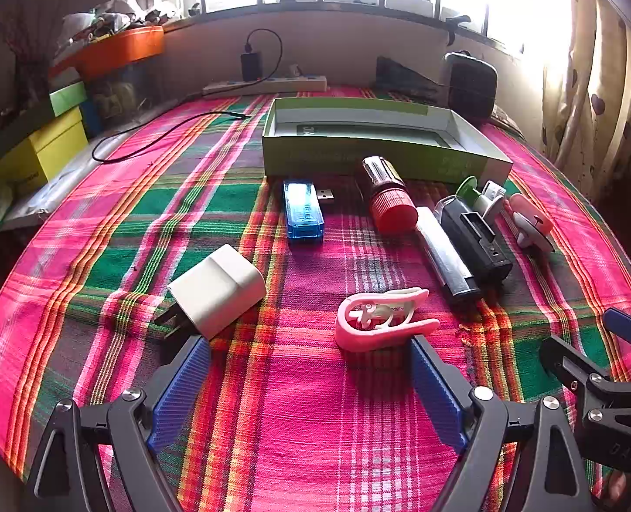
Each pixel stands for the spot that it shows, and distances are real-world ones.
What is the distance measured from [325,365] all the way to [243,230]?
10.2 cm

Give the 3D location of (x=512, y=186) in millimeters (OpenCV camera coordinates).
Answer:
(226, -81, 240)

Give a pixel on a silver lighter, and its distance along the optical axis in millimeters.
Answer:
[446, 259], 145 millimeters

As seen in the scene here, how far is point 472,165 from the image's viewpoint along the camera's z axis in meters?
0.214

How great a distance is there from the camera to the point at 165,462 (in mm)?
75

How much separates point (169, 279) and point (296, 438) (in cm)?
11.4

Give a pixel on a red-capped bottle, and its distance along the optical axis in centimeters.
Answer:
(387, 196), 15.7 centimeters

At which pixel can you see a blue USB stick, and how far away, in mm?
(303, 216), 160 mm

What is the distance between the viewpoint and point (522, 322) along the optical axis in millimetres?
122

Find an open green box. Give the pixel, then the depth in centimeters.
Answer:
(376, 149), 20.2 centimeters

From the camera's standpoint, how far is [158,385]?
0.068m

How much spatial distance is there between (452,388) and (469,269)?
0.306ft

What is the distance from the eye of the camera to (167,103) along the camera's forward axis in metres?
0.501

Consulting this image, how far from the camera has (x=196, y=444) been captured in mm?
83

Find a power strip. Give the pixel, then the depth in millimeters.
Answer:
(265,86), 462 millimeters

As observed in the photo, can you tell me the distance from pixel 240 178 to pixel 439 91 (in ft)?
1.402

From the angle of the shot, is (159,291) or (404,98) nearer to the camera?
(159,291)

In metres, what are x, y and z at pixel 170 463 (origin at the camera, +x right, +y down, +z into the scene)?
(-0.060, 0.086, 0.075)

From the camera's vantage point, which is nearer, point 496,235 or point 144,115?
point 496,235

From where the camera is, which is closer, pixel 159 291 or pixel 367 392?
pixel 367 392

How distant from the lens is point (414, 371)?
9.6 cm

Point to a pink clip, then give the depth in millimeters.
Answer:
(383,320), 115 millimeters

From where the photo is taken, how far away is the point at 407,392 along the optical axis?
0.337 feet
